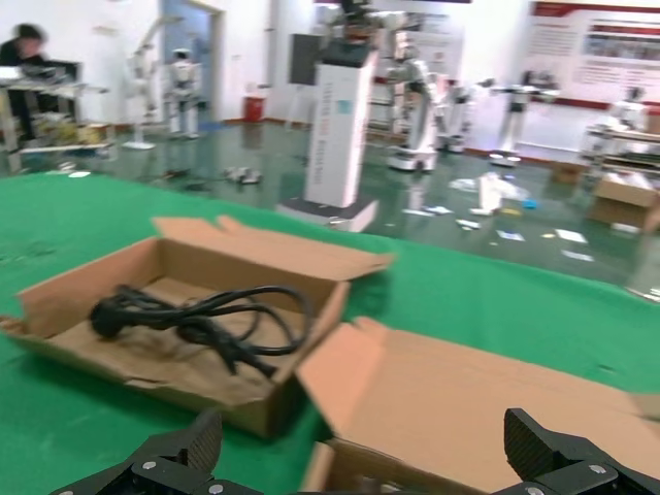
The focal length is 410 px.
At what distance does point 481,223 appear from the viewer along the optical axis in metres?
3.687

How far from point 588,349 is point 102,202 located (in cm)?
80.8

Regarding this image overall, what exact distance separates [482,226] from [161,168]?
132.43 inches

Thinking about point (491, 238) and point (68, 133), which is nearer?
point (491, 238)

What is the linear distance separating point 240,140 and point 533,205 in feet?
14.043

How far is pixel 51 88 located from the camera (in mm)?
3758

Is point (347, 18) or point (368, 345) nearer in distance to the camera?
point (368, 345)

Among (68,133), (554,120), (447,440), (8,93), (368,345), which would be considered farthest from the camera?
(554,120)

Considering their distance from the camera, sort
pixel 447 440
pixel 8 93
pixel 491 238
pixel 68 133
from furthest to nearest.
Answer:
pixel 68 133 > pixel 8 93 > pixel 491 238 > pixel 447 440

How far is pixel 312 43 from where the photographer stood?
5.930 meters

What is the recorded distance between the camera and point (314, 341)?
337 millimetres

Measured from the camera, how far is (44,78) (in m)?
3.770

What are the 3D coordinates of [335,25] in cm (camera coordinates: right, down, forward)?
(2.1, -136.4, 243.5)

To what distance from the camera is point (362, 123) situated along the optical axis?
2573 millimetres

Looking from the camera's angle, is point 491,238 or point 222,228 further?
point 491,238

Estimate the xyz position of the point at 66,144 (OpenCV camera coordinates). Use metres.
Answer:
(-2.840, -1.124, 4.273)

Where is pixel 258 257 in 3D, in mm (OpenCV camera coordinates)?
(-91, 9, 501)

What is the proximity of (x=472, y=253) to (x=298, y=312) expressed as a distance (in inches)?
107.35

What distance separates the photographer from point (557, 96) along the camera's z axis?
5.835 meters

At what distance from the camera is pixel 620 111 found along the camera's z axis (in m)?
5.664

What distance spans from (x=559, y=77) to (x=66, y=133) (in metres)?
6.409

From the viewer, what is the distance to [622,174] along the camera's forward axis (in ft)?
14.371

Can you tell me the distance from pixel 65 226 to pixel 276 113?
627.5cm
